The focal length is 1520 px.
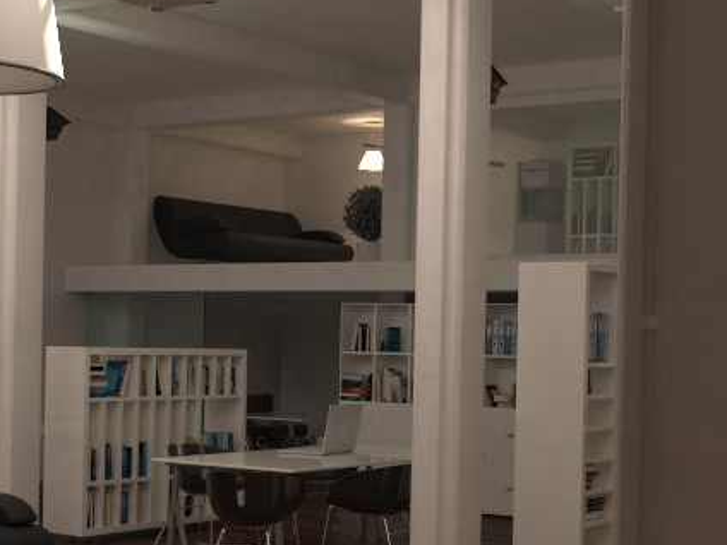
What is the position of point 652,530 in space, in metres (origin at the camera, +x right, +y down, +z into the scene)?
(0.62, 0.56, 3.25)

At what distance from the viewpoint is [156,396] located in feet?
49.9

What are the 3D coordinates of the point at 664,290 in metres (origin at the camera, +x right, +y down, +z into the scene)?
(0.65, 0.04, 3.26)

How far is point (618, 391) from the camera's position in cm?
333

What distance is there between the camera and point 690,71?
3.26 metres

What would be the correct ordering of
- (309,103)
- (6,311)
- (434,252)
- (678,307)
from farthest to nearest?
1. (309,103)
2. (6,311)
3. (434,252)
4. (678,307)

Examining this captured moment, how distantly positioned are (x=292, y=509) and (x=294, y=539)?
140 inches

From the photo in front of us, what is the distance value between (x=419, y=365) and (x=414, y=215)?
319 inches

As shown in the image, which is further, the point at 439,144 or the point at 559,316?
the point at 559,316

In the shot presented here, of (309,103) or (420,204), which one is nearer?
(420,204)

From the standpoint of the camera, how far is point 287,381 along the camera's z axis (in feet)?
82.2

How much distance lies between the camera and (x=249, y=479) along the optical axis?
1156cm

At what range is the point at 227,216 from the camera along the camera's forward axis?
23.2 meters

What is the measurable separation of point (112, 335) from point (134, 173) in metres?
2.39

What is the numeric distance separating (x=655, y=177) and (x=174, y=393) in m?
12.5

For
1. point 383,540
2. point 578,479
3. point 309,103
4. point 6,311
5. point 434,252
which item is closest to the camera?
point 434,252

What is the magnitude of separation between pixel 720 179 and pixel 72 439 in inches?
470

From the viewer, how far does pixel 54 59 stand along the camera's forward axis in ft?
31.9

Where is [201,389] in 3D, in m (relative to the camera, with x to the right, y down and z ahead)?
(-1.68, 1.22, 15.75)

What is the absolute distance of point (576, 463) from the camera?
1226 cm

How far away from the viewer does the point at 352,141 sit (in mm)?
24504

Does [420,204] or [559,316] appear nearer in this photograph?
[420,204]

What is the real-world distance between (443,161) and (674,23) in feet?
25.7
